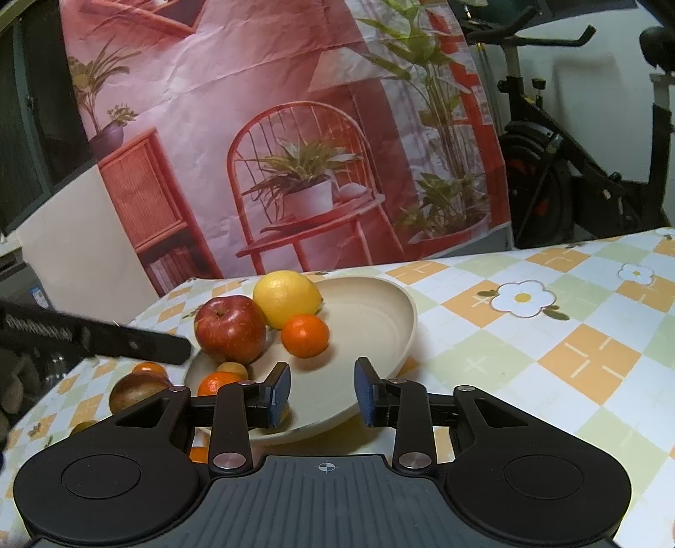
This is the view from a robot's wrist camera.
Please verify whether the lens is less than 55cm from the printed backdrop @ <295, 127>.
No.
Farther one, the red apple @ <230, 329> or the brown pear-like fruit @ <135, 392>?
red apple
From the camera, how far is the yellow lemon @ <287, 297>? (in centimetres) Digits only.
27.6
